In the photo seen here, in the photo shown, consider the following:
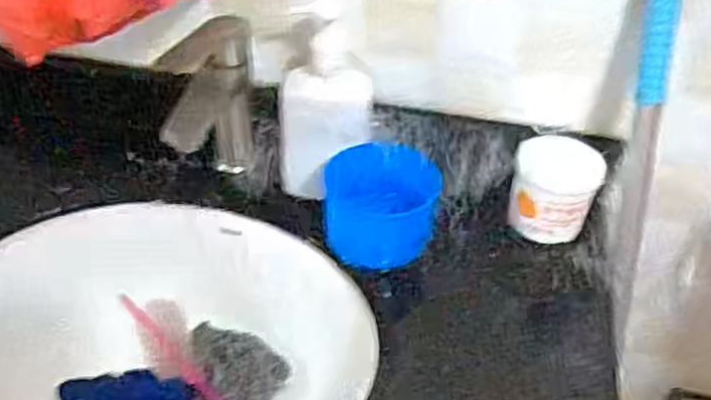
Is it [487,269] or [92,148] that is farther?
[92,148]

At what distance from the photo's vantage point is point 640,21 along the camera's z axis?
2.081 ft

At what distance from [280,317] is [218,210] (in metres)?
0.13

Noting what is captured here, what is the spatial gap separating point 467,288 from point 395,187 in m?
0.12

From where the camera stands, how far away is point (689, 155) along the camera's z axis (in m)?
0.77

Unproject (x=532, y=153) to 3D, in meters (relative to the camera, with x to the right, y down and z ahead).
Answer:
(0.167, -0.043, 0.683)

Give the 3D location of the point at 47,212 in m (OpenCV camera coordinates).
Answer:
(-0.308, 0.013, 0.726)

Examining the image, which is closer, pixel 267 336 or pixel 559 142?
pixel 559 142

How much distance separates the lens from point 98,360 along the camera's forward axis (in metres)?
0.75

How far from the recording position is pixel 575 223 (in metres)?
0.69

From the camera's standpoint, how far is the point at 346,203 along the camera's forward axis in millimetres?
663

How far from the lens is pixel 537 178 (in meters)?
0.68

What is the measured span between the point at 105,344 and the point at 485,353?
40.3cm

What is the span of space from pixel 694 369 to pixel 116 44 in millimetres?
859

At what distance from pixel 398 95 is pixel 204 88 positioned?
0.19 metres

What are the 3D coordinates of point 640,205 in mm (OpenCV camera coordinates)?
(260, 5, 657)

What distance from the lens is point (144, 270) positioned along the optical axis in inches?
30.52

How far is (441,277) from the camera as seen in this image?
677 mm

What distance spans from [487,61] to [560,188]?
0.15 metres

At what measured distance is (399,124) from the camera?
73.2cm
